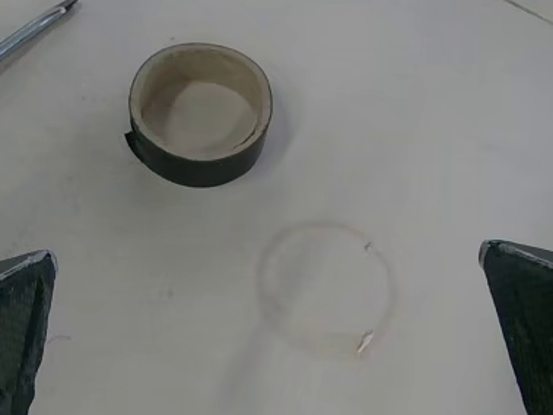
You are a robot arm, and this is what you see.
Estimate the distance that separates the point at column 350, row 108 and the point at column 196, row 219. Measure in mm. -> Approximately 77 millimetres.
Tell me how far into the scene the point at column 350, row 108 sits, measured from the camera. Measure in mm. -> It's 228 millimetres away.
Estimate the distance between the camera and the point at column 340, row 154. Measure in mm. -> Maybe 218 millimetres.
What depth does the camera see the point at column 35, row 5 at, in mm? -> Around 226 millimetres.
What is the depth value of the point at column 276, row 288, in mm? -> About 192 millimetres from the camera.
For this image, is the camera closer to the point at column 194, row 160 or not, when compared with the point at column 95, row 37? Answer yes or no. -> yes
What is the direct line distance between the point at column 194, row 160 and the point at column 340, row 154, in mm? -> Looks like 58 millimetres.
